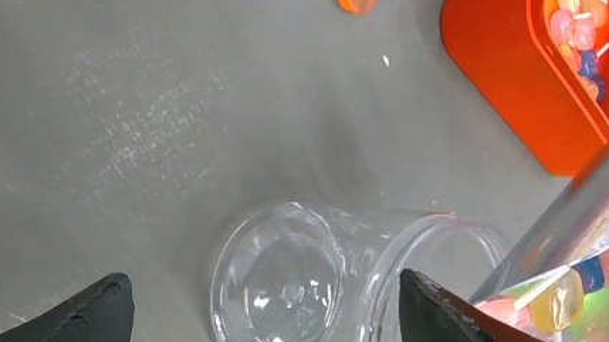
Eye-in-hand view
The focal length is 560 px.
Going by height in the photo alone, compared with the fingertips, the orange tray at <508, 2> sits higher.
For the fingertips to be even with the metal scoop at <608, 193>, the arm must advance 4cm.
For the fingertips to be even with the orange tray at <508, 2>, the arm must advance 19cm.
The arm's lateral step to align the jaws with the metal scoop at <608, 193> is 11cm to the right.
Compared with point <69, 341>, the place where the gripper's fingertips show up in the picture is higher.
